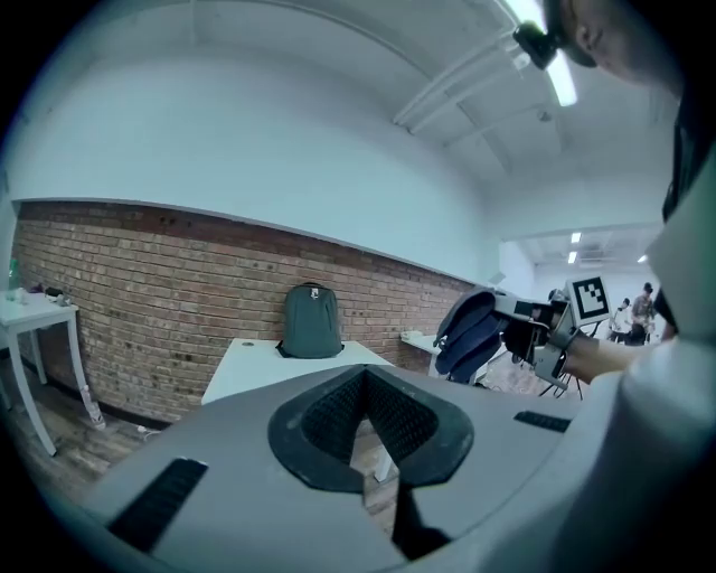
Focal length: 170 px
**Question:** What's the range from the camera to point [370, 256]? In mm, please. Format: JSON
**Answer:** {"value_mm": 1281}

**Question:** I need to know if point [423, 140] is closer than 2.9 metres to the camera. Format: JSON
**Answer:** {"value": true}

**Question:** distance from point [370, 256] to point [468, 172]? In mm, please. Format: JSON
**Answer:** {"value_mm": 2138}

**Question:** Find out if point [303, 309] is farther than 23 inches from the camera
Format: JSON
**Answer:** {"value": true}

